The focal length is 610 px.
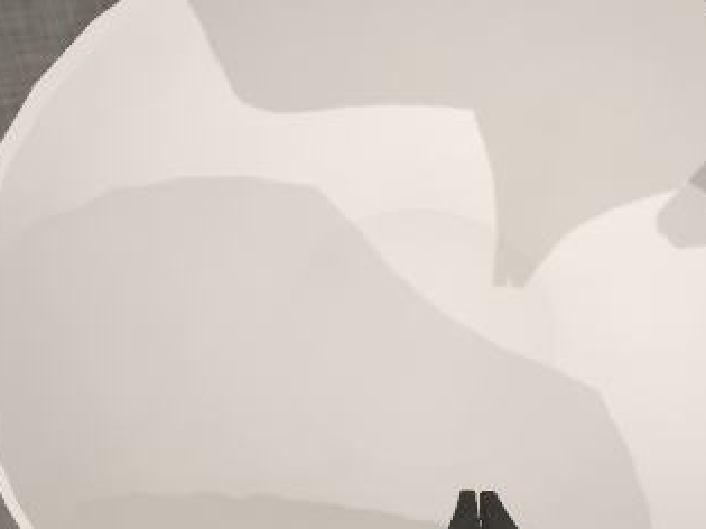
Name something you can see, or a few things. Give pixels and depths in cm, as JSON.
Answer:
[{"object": "bowl", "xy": [420, 303], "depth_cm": 16.0}]

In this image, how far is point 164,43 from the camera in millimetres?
118

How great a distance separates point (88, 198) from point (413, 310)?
0.08 m

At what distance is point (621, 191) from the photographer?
0.13 m

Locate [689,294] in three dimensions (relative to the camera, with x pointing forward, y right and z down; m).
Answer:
(0.134, 0.078, 0.007)

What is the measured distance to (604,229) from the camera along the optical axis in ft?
0.46

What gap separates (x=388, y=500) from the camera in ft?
0.57

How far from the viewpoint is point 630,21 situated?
10.2 cm

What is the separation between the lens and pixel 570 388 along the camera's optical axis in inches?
6.19

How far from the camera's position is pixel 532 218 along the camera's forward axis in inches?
5.83

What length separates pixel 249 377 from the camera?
0.17 meters

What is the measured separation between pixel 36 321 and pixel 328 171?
7.4 centimetres

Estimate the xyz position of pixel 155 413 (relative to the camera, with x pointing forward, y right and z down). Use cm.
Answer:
(16.4, -5.1, 3.9)
